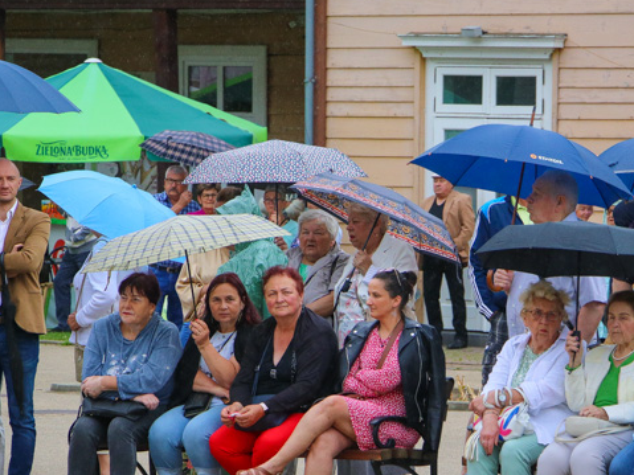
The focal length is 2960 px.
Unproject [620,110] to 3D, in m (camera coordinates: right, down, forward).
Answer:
(3.12, -1.31, 30.43)

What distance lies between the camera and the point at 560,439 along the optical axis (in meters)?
14.4

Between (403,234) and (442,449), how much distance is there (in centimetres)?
545

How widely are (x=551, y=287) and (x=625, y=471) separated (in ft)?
4.34

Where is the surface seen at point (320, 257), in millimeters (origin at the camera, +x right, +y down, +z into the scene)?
(24, 118, 17660)

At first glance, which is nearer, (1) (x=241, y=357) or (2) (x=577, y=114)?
(1) (x=241, y=357)

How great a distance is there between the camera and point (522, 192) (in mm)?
17534

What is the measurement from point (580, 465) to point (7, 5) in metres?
24.9

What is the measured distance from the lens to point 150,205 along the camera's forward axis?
62.1ft

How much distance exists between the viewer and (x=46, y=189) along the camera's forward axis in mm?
18716

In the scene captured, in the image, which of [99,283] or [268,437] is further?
[99,283]

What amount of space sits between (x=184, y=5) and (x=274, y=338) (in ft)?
71.8

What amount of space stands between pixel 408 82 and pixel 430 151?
14974 millimetres

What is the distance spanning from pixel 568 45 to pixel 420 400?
51.6 ft

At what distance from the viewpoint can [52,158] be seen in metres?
28.6

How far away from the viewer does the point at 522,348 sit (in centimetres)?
1520

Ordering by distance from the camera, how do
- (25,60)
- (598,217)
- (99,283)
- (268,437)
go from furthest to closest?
(25,60) > (598,217) > (99,283) > (268,437)

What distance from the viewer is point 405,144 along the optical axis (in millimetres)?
31697

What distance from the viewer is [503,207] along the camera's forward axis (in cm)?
1791

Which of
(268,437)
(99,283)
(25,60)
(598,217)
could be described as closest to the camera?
(268,437)

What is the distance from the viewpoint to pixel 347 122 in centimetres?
3201

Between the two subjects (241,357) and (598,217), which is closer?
(241,357)

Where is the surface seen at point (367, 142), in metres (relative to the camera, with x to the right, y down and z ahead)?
(0.54, -1.03, 31.91)
